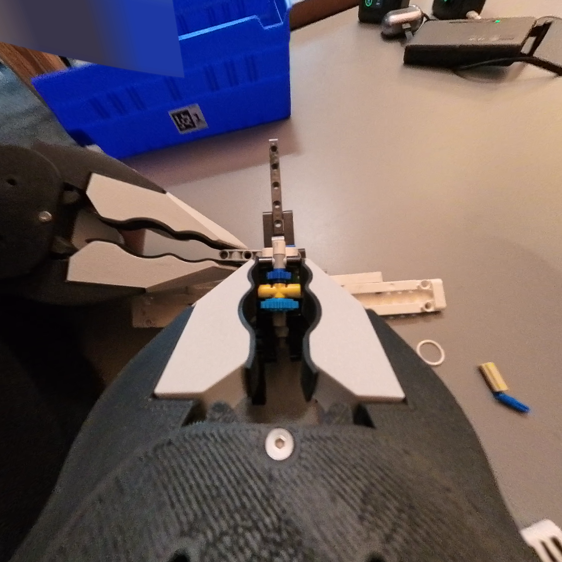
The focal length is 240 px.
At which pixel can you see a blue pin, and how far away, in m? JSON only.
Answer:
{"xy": [512, 401], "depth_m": 0.139}

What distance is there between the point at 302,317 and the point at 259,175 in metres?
0.20

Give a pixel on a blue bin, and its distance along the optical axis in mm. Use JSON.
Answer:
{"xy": [212, 100], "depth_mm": 289}

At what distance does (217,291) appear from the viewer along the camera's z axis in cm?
10.2

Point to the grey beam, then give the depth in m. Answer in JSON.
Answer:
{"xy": [232, 254], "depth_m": 0.159}

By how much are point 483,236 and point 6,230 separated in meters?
0.32

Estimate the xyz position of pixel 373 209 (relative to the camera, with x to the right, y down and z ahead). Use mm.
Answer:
(90, -70, 229)

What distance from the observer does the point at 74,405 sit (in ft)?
0.53

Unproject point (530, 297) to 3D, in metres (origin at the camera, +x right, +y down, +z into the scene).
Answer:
(0.179, 0.012, 0.169)

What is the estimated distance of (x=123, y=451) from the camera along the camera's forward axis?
0.170ft

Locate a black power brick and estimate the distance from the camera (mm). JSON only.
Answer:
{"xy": [468, 39], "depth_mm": 292}

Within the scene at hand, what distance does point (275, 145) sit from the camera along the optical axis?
18.3cm

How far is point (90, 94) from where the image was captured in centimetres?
26.4

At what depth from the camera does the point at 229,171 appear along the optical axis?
0.29m

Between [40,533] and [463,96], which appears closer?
[40,533]

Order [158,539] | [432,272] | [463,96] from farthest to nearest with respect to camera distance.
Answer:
[463,96] → [432,272] → [158,539]

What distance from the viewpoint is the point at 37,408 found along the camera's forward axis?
0.452 ft

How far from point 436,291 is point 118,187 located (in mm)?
226

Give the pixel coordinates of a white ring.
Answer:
(431,352)

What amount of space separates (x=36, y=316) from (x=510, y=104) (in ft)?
1.70

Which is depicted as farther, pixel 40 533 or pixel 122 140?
pixel 122 140

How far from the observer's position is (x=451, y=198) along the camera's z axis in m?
0.22
